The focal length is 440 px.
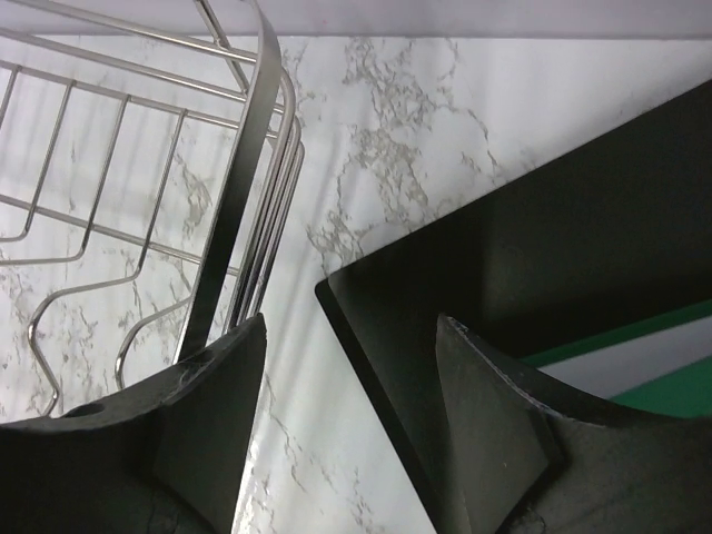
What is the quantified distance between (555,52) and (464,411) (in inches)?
6.96

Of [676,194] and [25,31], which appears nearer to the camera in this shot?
[676,194]

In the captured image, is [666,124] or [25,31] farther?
[25,31]

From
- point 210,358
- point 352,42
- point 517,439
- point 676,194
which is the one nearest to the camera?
point 517,439

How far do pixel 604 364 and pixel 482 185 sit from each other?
9.6cm

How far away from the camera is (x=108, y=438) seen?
0.06 meters

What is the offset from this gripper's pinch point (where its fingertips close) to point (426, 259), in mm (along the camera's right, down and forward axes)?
(35, -24, 50)

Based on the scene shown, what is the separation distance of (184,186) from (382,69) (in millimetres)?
116

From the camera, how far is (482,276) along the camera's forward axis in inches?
7.70

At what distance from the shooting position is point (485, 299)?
0.642ft

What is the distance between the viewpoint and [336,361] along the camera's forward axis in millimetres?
215

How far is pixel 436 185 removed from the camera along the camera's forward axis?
0.685ft

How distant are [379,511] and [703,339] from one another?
6.50 inches

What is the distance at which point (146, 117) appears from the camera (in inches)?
8.89

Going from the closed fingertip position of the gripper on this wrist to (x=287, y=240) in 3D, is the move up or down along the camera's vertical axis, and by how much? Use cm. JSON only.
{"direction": "up", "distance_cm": 3.4}

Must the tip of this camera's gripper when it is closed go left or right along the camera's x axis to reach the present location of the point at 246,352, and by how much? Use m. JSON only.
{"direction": "left", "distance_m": 0.029}

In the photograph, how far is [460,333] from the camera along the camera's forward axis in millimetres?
124

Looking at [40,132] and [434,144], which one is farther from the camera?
[40,132]

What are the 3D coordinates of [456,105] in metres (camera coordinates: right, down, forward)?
(0.049, -0.078, 0.208)

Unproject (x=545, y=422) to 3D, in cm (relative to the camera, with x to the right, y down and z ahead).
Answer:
(2.9, 2.4, 6.6)

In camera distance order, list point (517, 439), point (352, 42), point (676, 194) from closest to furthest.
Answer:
point (517, 439) → point (676, 194) → point (352, 42)

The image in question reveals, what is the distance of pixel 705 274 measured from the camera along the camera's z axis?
0.18m

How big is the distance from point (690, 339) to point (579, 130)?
104 millimetres

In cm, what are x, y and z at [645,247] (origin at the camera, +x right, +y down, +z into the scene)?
(12.5, -0.9, 18.4)

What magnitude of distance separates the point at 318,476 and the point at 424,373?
0.08m

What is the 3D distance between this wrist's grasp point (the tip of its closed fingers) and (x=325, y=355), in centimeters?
7.1

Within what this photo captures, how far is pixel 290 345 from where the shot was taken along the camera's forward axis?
21.8cm
